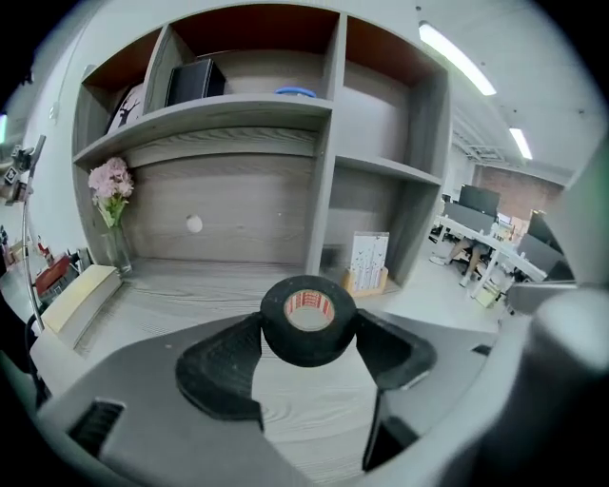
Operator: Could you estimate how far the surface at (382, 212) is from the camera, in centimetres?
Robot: It's 37.8 centimetres away.
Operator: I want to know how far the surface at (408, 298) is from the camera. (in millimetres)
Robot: The depth is 303 millimetres.
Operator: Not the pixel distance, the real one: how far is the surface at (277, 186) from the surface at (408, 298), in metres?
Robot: It comes to 0.419 metres.
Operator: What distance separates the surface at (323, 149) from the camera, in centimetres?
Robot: Roughly 20.1 centimetres from the viewpoint.
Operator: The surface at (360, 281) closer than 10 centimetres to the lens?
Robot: No.
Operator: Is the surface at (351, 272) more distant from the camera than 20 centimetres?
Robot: Yes.
